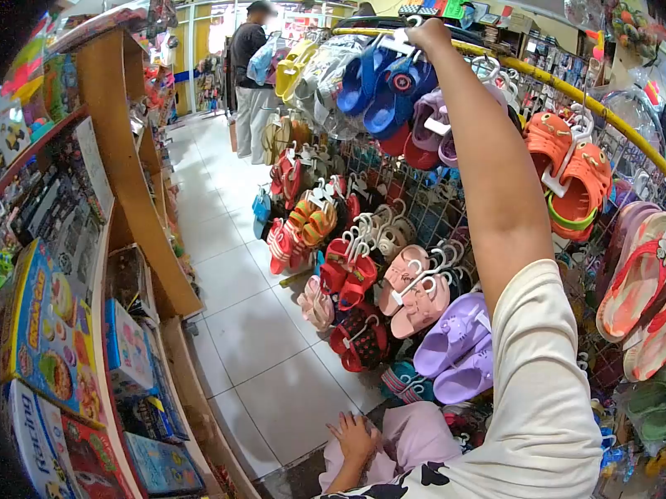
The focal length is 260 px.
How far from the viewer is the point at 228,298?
1267 millimetres

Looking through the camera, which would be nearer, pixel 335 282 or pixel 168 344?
pixel 335 282

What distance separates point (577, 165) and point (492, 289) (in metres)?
0.25

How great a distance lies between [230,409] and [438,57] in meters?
1.24

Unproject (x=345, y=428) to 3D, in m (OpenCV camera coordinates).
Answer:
(0.021, 0.426, 0.502)

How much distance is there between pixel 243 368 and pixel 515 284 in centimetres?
116.2

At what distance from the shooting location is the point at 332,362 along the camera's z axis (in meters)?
1.08

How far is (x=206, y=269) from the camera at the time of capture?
4.783 ft

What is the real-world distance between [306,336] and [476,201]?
1.11m

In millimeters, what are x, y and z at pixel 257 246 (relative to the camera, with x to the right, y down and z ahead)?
(-495, -22, 1622)

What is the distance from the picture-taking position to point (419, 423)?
21.01 inches

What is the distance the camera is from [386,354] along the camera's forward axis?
769 millimetres

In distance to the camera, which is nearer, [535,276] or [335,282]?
[535,276]

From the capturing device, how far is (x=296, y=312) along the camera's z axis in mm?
1262

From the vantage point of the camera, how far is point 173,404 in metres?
0.44

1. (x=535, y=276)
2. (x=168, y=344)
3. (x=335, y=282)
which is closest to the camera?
(x=535, y=276)

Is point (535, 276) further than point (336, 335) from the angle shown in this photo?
No

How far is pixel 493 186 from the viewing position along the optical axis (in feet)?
0.53

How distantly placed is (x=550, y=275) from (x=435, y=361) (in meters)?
0.45

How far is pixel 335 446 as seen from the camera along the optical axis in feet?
1.58

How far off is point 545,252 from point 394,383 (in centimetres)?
78.3

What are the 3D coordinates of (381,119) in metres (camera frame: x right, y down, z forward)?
(0.071, -0.199, 0.352)

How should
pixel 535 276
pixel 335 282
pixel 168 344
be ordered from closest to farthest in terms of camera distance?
pixel 535 276, pixel 335 282, pixel 168 344
